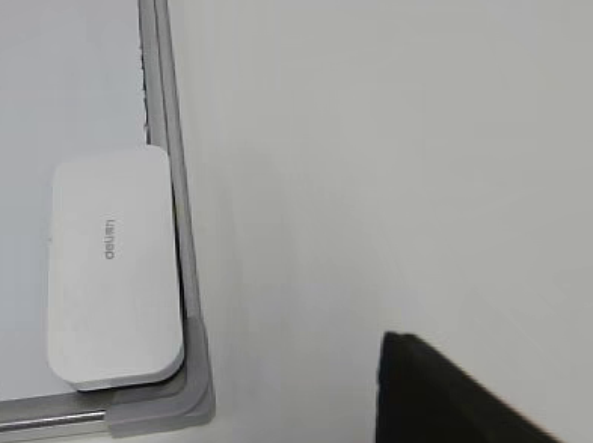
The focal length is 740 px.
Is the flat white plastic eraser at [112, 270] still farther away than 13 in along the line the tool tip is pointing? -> No
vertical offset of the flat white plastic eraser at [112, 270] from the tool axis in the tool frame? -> 3.4 in down
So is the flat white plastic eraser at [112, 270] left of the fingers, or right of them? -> Left!
